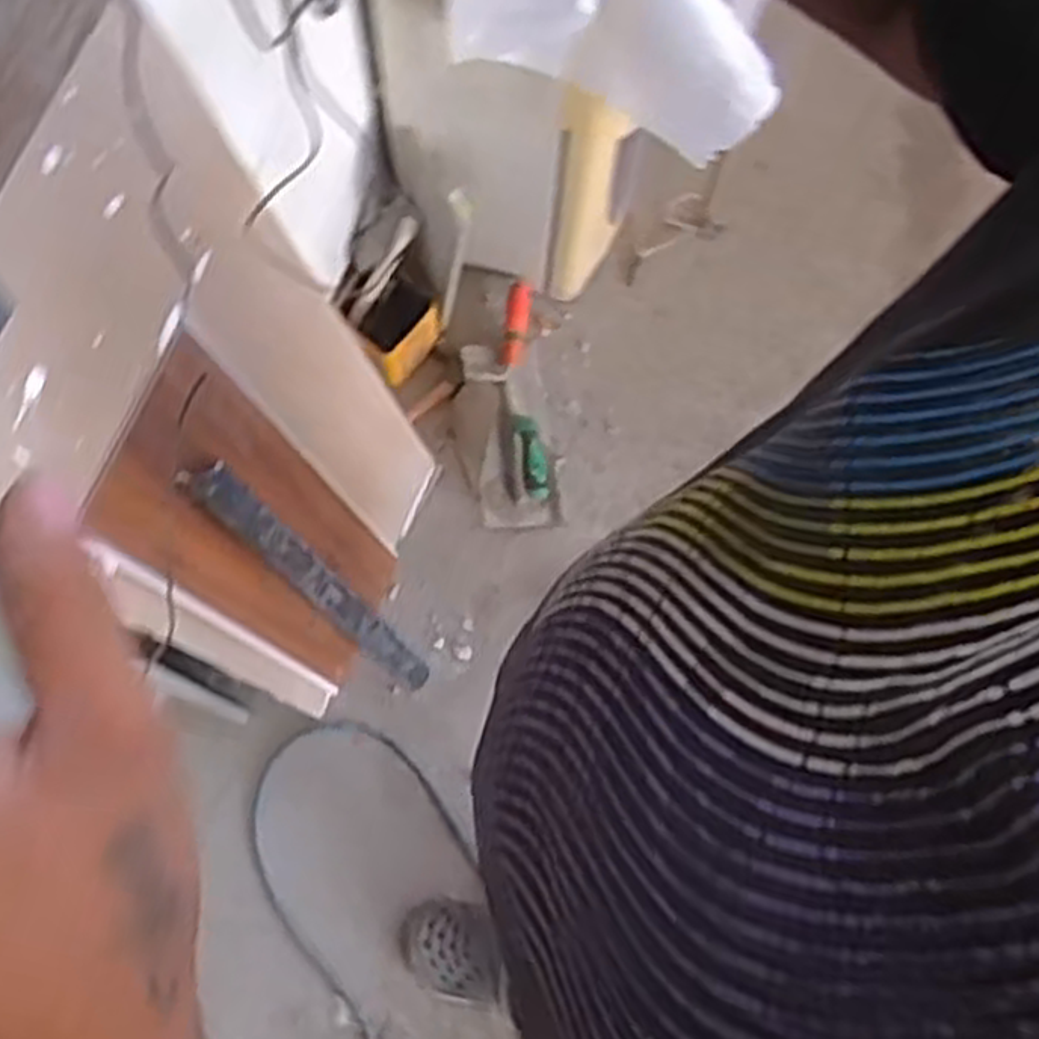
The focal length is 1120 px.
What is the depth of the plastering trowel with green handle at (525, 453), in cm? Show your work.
Edge pixels: (509, 377), (522, 530)
Physical size ≈ 21.7 cm
Size in the image = √((522 - 509)² + (530 - 377)²) = 154 px
Distance = focal length × physical size / size in the image = 1120 × 21.7 / 154 = 157.8 cm
